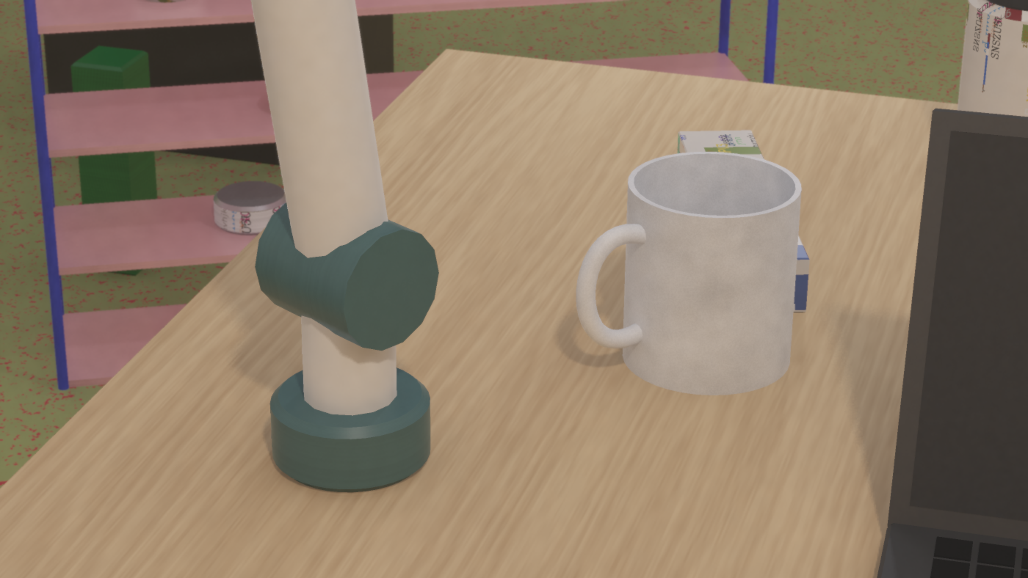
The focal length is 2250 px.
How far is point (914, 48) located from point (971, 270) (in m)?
2.674

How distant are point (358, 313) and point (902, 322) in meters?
0.356

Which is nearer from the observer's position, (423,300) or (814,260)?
(423,300)

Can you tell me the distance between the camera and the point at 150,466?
108.6 centimetres

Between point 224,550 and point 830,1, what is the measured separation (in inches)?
116.22

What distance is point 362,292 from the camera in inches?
40.16

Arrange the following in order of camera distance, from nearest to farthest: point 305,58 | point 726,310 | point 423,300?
point 305,58
point 423,300
point 726,310

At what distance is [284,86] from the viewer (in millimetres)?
984

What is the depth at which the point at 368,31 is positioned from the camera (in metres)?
3.314

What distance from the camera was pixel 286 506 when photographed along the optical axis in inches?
41.47

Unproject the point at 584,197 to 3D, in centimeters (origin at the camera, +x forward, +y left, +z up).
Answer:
(139.3, -4.3, 5.7)

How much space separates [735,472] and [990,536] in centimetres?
13.3

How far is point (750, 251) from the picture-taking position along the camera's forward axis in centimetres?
112.6

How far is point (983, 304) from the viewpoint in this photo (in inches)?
39.38

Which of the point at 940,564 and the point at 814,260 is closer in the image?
the point at 940,564

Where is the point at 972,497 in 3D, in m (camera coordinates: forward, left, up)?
(1.011, -0.206, -0.094)

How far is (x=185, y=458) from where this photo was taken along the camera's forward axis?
1.094 metres

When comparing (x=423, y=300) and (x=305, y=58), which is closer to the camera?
(x=305, y=58)

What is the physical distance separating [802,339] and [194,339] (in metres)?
0.328

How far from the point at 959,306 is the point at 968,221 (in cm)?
3.8

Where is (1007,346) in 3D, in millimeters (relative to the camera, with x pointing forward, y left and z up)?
(1000, -219, -26)

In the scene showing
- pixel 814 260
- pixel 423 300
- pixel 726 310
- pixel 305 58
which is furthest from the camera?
pixel 814 260

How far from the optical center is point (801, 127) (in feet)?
4.941
